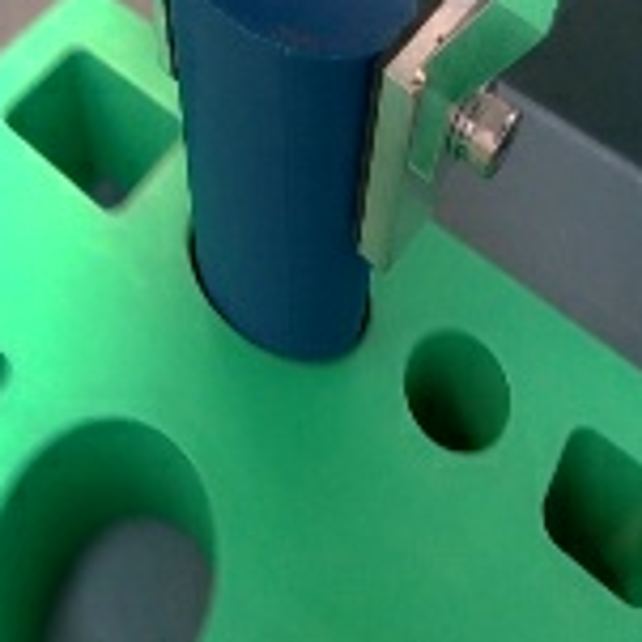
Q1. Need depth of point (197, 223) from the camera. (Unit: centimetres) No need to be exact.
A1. 15cm

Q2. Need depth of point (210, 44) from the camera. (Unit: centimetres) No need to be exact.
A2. 11cm

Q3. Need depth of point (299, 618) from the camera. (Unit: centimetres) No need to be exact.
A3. 14cm

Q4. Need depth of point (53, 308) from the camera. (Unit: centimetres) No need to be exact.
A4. 17cm

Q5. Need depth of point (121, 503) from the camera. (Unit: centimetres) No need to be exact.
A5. 18cm

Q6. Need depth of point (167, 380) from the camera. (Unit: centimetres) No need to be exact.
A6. 16cm

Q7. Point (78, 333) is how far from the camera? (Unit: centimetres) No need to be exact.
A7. 16cm

